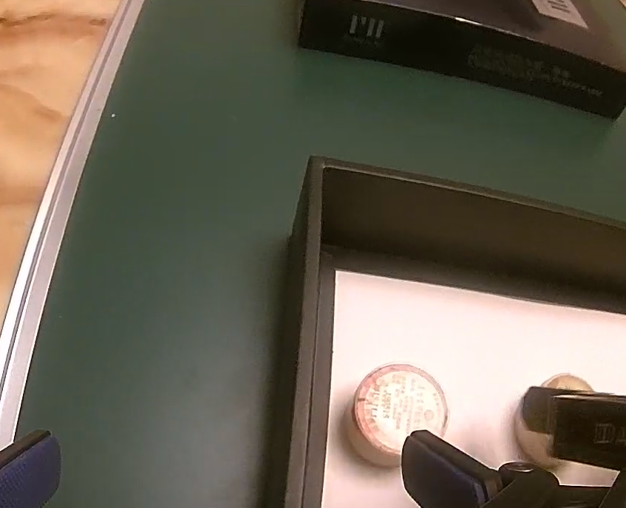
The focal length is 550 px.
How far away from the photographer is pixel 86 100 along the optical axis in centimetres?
31.3

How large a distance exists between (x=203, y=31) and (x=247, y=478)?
304 millimetres

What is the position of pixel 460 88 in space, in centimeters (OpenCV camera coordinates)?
(10.9, -12.1, 38.3)

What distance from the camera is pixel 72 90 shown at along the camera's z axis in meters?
0.336

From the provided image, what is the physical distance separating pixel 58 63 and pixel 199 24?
107 millimetres

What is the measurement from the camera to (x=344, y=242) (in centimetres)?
27.4

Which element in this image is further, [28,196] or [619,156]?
[619,156]

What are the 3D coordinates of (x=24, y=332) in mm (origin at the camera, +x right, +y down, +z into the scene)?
(-131, 35, 226)

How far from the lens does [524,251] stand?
27.3cm

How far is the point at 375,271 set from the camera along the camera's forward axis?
27.5cm

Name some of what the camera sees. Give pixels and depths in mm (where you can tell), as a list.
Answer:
- box [307,345]: 186 mm
- pale tin [559,385]

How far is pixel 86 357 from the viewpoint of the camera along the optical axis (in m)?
0.227

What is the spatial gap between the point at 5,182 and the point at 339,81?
0.730 ft

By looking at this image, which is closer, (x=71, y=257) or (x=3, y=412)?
(x=3, y=412)

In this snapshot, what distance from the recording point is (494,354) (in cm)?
26.3

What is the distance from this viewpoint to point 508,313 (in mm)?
278

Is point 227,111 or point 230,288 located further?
point 227,111

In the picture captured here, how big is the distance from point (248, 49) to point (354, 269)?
188mm
